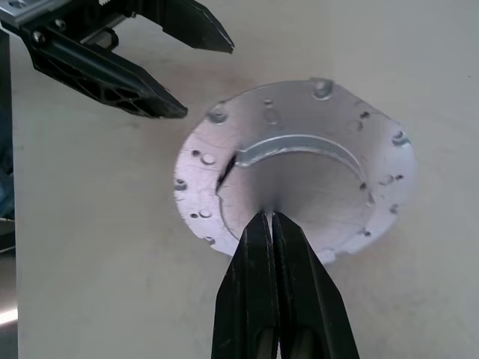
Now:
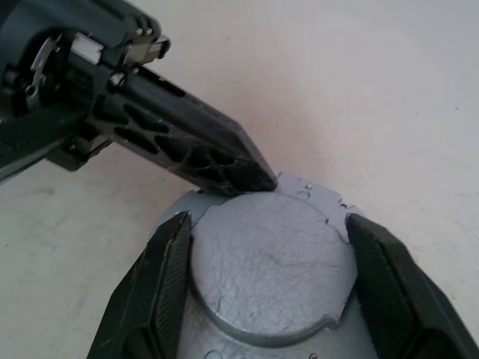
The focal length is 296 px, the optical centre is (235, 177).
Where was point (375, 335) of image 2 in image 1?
on the gripper
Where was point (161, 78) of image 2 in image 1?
moved
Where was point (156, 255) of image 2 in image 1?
on the gripper
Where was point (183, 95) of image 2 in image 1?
moved
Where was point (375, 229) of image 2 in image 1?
on the gripper
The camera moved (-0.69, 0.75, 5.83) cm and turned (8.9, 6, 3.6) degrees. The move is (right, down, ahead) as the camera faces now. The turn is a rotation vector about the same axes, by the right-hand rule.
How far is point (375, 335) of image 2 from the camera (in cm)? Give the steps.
Match in image 1: it moves with the camera, so can't triangulate
Estimated depth ≈ 7.6 cm
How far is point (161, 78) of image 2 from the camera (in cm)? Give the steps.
Match in image 1: it moved, so can't triangulate
Estimated depth ≈ 10.0 cm
